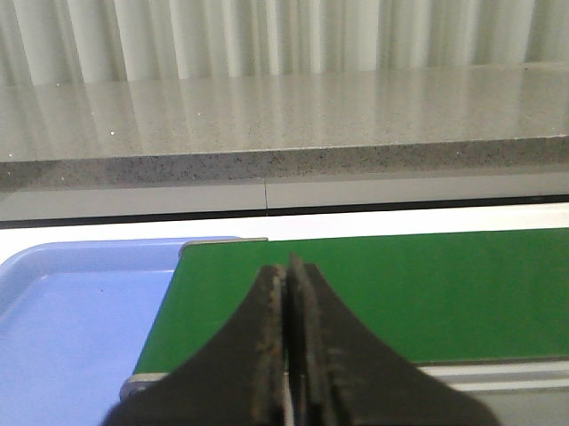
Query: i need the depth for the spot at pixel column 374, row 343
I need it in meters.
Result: The camera is 0.074 meters from the spot at pixel column 374, row 343.
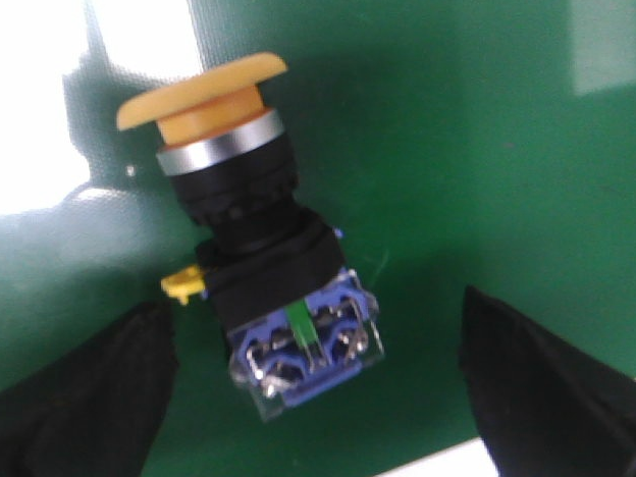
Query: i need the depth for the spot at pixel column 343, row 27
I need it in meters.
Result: The camera is 0.127 meters from the spot at pixel column 343, row 27.
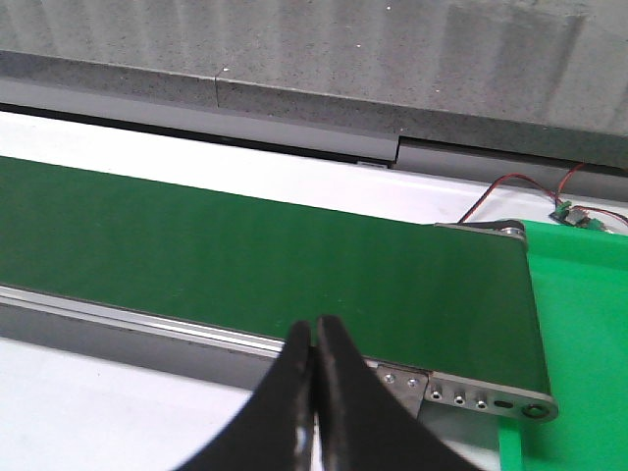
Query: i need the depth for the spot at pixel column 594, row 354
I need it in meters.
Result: The camera is 0.389 meters from the spot at pixel column 594, row 354.
